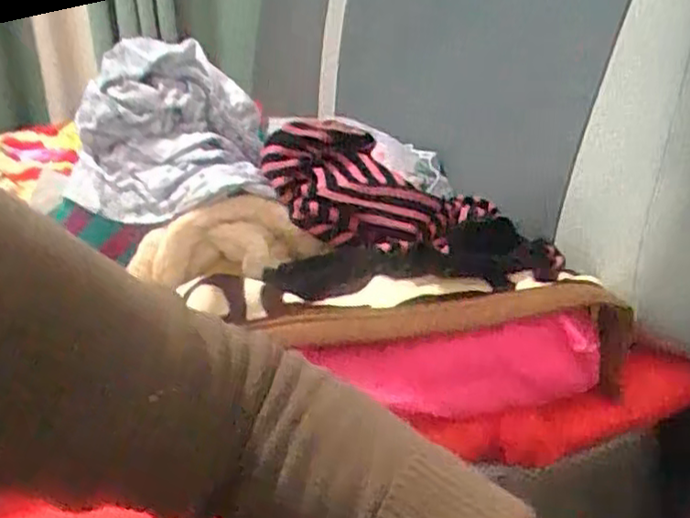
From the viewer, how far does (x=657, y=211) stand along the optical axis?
694 millimetres

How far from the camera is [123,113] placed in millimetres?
653

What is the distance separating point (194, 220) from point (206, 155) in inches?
2.93

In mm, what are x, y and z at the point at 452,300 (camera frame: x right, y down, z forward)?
(75, 29, 485)

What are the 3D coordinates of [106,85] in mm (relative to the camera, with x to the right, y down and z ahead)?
(-228, -166, 667)

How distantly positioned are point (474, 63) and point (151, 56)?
31.3cm

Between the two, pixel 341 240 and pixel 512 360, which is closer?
pixel 512 360

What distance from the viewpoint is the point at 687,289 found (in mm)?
805

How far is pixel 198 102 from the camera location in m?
0.674

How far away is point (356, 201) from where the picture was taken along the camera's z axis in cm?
59.0

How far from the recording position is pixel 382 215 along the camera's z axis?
59.1 centimetres

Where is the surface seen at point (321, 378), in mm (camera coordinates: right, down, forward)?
(-12, 62, 365)

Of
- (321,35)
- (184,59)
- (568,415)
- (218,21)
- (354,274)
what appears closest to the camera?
(568,415)

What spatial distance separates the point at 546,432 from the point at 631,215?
334mm

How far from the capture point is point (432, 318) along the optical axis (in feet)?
1.561

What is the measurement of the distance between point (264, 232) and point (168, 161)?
118mm

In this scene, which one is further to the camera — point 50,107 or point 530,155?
point 530,155

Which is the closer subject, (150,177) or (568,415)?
(568,415)

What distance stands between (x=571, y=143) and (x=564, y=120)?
0.191 ft

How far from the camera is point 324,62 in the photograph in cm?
129.7

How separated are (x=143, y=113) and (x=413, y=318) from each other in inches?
13.49

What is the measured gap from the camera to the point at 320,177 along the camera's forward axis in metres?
0.601

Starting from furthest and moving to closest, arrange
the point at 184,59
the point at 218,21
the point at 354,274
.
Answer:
the point at 218,21 → the point at 184,59 → the point at 354,274
